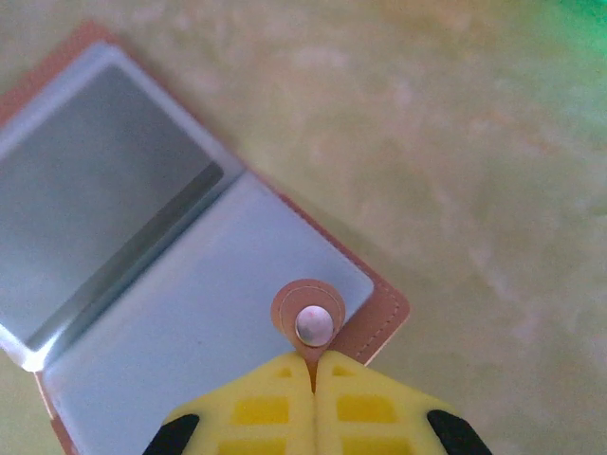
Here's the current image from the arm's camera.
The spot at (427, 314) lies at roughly 0.13 m from the camera.
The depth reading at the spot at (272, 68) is 0.15 m.
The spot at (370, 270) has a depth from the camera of 0.13 m.
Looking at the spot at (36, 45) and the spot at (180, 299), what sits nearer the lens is the spot at (180, 299).
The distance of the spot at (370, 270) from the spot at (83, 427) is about 0.10 m.
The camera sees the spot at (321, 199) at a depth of 0.14 m.
